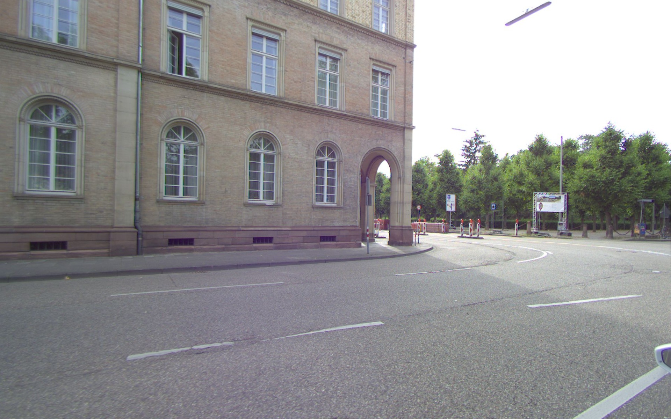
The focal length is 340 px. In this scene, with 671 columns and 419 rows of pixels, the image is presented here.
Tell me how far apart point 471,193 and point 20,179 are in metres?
42.7

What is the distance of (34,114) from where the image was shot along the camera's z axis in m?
10.4

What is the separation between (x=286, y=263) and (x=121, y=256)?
4937mm

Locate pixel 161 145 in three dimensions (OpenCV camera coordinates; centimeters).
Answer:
(-620, -224, 1211)

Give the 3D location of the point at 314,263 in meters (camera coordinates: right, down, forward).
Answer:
(-0.73, 1.54, 10.70)

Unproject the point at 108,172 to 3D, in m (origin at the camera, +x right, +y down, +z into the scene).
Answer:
(-7.22, -1.19, 10.82)

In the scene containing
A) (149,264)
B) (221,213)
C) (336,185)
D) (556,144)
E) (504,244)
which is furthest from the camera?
(556,144)

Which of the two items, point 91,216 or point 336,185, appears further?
point 336,185

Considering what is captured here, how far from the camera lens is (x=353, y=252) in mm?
13137

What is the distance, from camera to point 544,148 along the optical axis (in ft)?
123

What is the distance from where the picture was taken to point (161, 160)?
12.1 metres

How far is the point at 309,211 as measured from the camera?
14.9 m

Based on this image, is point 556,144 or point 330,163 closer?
point 330,163

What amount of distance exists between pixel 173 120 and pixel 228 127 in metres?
1.90

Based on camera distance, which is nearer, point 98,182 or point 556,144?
point 98,182

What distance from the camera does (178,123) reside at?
12370mm

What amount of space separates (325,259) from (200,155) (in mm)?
5862

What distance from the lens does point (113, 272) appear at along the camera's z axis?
861 centimetres

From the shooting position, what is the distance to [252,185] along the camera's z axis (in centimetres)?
1429

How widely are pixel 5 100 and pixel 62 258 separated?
14.8 feet

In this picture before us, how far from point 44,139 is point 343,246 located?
35.9ft

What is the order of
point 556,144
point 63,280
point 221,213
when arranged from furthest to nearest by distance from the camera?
point 556,144
point 221,213
point 63,280

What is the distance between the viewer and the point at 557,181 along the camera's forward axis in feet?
117
